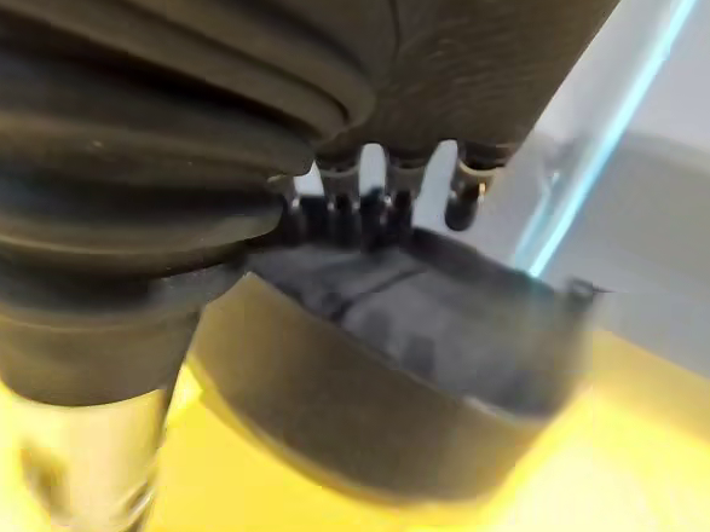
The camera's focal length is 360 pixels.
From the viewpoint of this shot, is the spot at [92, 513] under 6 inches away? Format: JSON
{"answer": true}
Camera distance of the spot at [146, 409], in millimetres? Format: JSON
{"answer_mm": 71}
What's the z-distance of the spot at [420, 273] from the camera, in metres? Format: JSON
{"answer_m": 0.138}
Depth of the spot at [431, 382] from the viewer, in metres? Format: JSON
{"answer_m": 0.112}
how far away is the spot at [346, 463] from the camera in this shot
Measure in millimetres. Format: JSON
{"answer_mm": 114}
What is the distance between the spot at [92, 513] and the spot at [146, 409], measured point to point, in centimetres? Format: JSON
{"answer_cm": 2.8}
